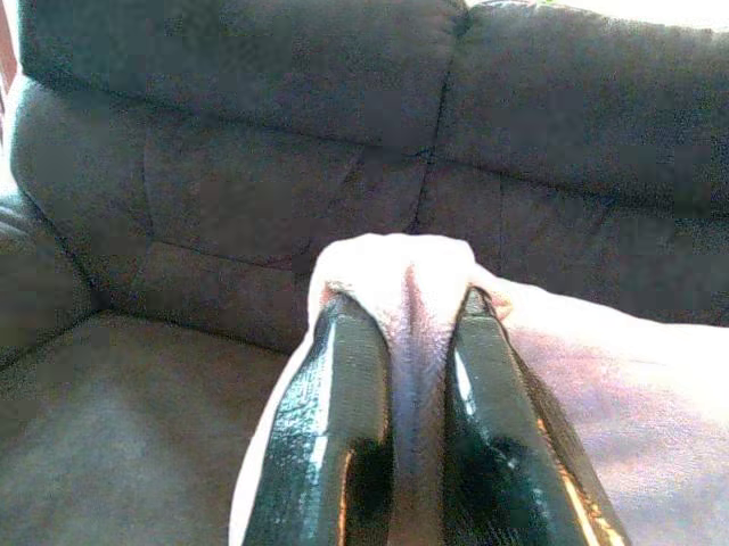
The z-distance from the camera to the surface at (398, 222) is 63 centimetres.
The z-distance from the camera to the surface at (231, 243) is 66 centimetres.
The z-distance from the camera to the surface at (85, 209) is 69 centimetres.
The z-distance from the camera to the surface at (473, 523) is 6 centimetres.
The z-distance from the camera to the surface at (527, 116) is 57 centimetres.
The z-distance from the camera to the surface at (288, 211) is 64 centimetres.
